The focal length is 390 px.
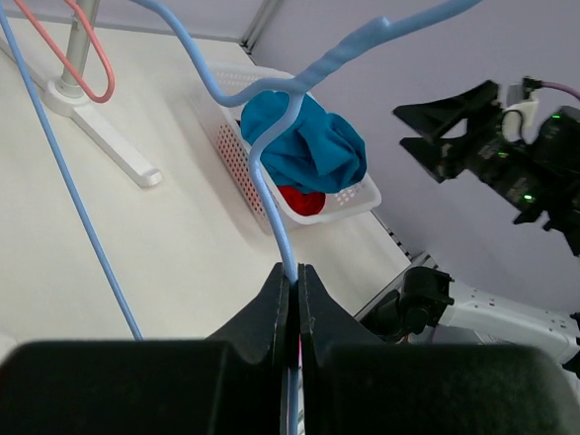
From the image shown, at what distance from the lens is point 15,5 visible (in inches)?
25.47

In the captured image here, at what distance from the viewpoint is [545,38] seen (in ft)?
2.187

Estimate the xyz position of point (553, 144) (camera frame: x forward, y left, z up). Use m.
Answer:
(0.397, -0.279, 0.077)

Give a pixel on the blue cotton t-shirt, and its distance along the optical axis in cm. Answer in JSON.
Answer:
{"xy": [310, 144], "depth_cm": 60.4}

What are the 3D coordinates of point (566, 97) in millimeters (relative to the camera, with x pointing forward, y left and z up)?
(664, -490, 213)

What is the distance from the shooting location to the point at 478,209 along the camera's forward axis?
0.812 m

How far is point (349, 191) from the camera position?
30.82 inches

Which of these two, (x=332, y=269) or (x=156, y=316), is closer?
(x=156, y=316)

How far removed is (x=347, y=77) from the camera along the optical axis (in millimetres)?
924

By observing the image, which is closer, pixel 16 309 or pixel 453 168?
pixel 16 309

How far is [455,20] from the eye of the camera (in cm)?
74.9

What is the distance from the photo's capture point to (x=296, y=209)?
0.652 m

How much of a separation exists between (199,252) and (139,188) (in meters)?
0.129

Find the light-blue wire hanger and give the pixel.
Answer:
[379, 27]

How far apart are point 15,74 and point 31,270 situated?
32.0 cm

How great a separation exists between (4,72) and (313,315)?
0.665 meters

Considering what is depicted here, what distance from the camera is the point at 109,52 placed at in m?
0.708

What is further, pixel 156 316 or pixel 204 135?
pixel 204 135

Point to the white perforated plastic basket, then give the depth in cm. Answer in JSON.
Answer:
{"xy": [226, 144], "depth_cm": 67.2}

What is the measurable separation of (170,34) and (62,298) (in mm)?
663
